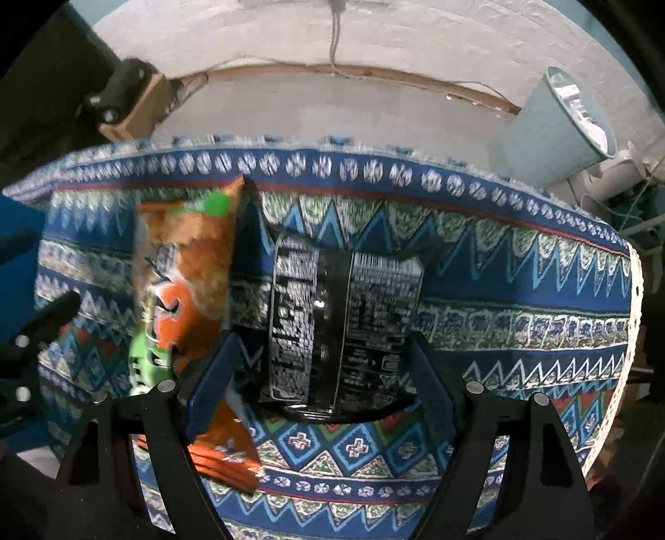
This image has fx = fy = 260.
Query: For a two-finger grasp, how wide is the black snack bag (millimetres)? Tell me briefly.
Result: Maybe 61 millimetres.
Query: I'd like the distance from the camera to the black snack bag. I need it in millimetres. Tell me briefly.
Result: It's about 105 millimetres away.
